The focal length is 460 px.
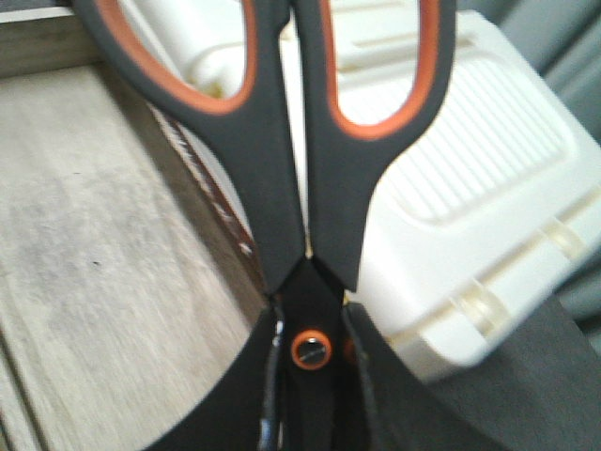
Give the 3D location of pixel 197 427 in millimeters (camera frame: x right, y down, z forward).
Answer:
(-15, 31, 67)

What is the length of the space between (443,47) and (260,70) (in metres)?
0.040

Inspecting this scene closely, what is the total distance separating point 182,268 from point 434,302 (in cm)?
17.6

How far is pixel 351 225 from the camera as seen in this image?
0.106 metres

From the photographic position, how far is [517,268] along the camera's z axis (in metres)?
0.263

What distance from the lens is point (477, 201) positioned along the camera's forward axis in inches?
11.03

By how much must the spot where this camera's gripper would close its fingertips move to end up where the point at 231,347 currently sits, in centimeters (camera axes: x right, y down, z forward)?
(-4.9, 5.6, 18.9)

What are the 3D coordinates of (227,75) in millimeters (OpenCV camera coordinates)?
(-39, -72, 238)

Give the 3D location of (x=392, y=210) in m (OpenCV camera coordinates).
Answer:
(0.049, -0.003, 0.251)

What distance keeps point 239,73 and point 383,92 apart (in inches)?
4.12

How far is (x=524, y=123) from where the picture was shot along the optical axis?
346 millimetres

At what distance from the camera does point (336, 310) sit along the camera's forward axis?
0.106 m

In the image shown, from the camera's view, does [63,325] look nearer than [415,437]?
No

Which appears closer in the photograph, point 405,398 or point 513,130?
point 405,398

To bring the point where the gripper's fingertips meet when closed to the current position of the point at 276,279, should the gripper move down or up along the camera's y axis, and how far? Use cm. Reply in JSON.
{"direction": "up", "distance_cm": 1.7}

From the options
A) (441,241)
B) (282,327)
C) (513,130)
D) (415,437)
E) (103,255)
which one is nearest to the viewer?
(415,437)

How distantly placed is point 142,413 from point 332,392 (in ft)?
0.730

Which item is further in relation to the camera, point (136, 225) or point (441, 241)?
point (136, 225)

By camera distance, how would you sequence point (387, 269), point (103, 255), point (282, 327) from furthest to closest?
point (103, 255)
point (387, 269)
point (282, 327)

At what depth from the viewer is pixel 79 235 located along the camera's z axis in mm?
308

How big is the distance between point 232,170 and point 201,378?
0.225m

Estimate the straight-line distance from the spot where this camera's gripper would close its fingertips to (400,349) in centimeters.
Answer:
12.1

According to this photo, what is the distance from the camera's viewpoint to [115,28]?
98 mm

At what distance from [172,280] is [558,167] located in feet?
0.931

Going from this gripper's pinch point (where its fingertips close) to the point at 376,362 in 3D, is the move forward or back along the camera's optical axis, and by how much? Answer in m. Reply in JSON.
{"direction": "back", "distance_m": 0.032}

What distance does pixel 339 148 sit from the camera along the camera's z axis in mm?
102

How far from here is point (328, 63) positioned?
10.0 cm
